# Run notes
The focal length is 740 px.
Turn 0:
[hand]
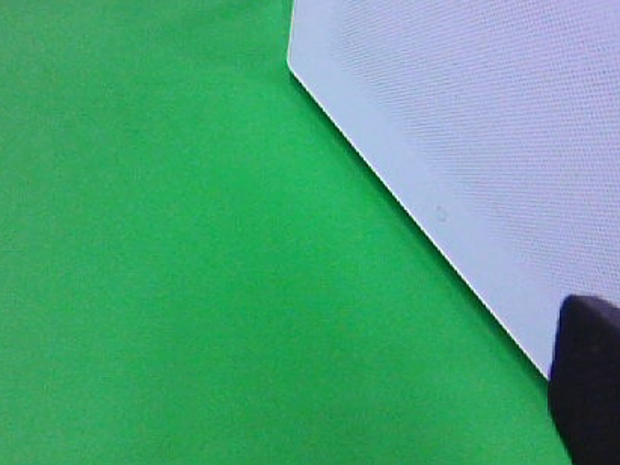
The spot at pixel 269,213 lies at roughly 17.0 inches from the camera.
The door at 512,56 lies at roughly 12.2 inches from the camera.
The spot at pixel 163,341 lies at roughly 15.1 inches from the camera.
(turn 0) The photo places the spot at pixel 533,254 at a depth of 13.7 inches.
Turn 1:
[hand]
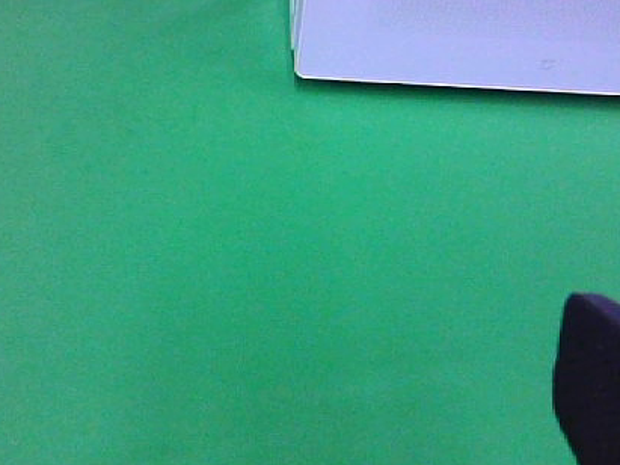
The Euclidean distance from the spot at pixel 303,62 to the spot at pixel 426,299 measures 6.7 inches.
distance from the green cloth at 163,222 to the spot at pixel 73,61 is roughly 6.0 inches
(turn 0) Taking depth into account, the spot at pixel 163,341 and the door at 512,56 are 8.5 inches apart.
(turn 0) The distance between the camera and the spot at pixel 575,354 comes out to 4.7 inches.
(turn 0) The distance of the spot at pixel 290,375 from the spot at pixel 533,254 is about 5.1 inches.
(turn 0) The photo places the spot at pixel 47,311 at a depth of 15.3 inches.
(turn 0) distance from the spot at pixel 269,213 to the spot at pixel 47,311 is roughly 5.2 inches
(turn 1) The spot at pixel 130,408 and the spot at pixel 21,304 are 3.3 inches apart.
